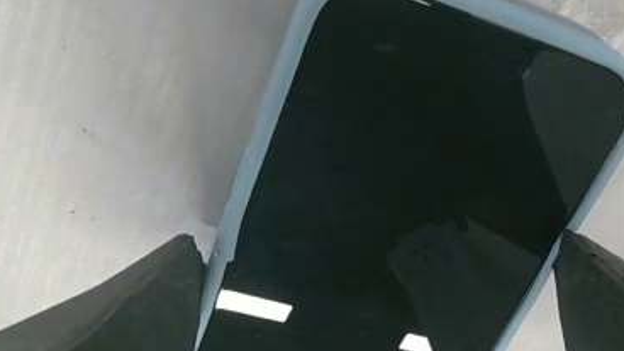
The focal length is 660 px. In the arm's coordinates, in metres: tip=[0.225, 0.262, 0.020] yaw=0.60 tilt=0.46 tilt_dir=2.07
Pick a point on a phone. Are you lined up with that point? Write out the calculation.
Phone: pixel (395, 219)
Where the gripper would land: (382, 246)
Error right in the picture: about 0.003 m
Error up in the picture: about 0.008 m
Picture right, in the arm's axes = (cos(yaw), sin(yaw)) = (cos(0.60), sin(0.60)) = (0.825, 0.565)
Picture up, in the arm's axes = (-sin(yaw), cos(yaw)) = (-0.565, 0.825)
Move = error right * picture right + error up * picture up = 0.003 * (0.825, 0.565) + 0.008 * (-0.565, 0.825) = (-0.002, 0.008) m
Target = tip + move = (0.225, 0.262) + (-0.002, 0.008) = (0.223, 0.270) m
Length of the move = sqrt((-0.002)^2 + 0.008^2) = 0.008 m
Lined up (within 0.02 m)? 0.008 < 0.02, so yes
